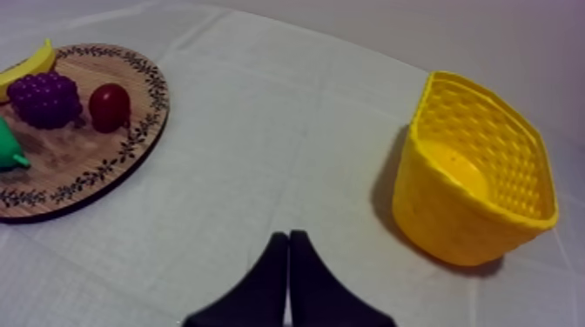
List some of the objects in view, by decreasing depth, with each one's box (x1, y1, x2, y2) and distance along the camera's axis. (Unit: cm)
1. yellow basket: [393, 72, 558, 265], 40.8 cm
2. yellow toy banana: [0, 39, 56, 103], 33.7 cm
3. red toy tomato: [89, 83, 131, 133], 30.4 cm
4. purple toy grapes: [7, 72, 83, 130], 28.2 cm
5. round wooden board: [0, 44, 169, 223], 27.8 cm

